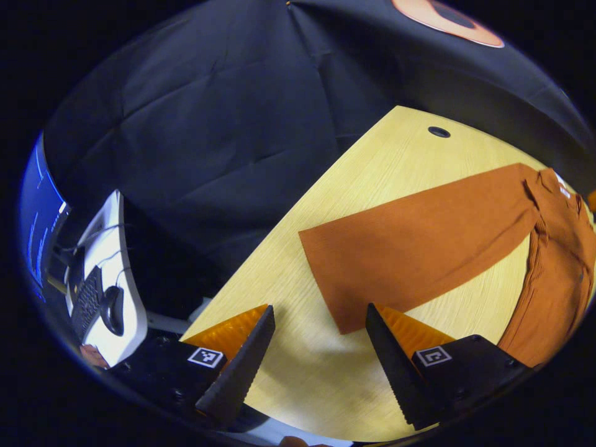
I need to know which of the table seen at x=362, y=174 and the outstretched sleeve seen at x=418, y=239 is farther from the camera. The table
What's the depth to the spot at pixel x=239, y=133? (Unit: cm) 48.2 centimeters
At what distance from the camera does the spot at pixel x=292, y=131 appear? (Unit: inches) 20.2 inches
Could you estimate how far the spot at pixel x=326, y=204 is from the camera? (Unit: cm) 21.9 centimeters
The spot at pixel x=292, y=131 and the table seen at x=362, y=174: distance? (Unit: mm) 370 millimeters
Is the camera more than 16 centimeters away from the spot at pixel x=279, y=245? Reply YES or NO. YES
